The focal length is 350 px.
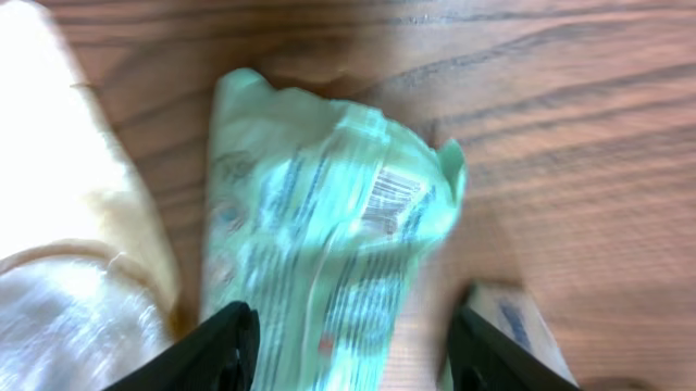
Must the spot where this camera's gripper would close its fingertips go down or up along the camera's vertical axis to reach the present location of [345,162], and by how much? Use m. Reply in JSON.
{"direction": "up", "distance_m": 0.043}

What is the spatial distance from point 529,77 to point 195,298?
0.155 meters

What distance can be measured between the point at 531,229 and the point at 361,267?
0.229 feet

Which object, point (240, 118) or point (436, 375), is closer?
point (240, 118)

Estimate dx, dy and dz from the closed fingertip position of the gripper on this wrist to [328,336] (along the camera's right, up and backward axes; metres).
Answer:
(-0.006, -0.014, -0.025)

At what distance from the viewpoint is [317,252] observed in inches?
4.46

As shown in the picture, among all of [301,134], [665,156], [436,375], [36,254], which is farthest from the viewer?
[436,375]

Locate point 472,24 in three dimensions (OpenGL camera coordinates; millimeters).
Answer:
(37, 51, -105)

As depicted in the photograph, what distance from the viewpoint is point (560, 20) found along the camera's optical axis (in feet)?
0.341

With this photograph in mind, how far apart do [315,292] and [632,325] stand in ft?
0.478

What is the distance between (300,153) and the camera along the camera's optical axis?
3.91 inches

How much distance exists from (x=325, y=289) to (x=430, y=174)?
0.050 meters

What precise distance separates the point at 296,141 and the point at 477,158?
0.211 ft

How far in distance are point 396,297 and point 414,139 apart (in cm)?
5.3

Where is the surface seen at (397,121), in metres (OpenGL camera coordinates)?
(0.016, 0.025, -0.118)

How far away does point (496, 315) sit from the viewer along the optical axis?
0.424ft

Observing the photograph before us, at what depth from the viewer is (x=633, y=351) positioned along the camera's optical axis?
6.44 inches

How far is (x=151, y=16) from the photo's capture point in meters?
0.105

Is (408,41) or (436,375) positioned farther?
(436,375)

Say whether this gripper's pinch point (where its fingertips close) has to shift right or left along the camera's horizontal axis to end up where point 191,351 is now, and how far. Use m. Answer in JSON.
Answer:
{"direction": "left", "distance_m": 0.029}

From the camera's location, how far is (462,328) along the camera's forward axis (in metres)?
0.084

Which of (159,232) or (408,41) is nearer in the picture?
(408,41)

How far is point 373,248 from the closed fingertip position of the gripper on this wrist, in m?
0.027

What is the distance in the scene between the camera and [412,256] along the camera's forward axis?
0.386 ft

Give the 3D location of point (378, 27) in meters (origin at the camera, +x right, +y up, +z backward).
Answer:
(0.009, 0.051, -0.106)

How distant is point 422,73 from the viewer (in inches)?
4.39

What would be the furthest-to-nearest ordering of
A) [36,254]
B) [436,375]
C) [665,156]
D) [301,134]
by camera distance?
[436,375] > [36,254] > [665,156] > [301,134]
